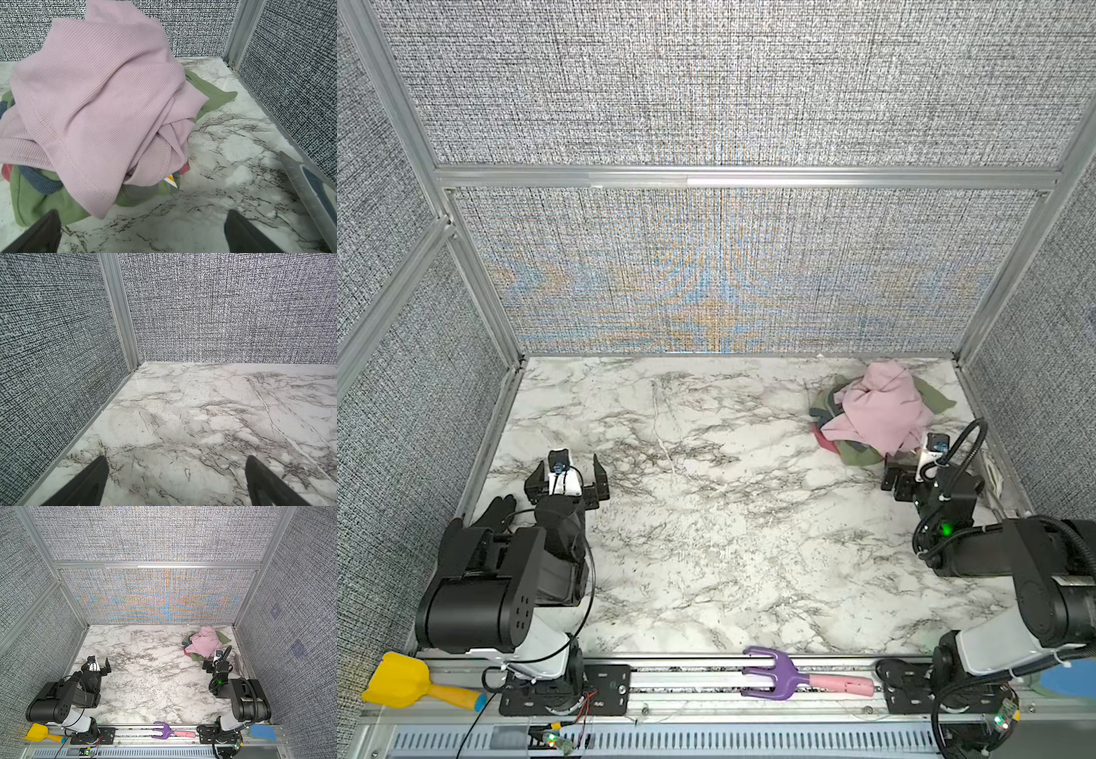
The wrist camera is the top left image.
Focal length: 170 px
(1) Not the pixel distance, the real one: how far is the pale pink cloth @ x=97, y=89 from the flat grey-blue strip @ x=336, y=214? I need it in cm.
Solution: It comes to 24 cm.
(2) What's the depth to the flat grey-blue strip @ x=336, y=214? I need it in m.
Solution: Maybe 0.18 m.
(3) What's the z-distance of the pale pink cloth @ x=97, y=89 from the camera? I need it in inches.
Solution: Roughly 5 in.
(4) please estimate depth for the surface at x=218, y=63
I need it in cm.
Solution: The surface at x=218, y=63 sits about 41 cm away.
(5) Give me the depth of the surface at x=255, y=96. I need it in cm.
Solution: Estimated at 42 cm.
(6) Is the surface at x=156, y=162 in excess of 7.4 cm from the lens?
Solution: Yes.
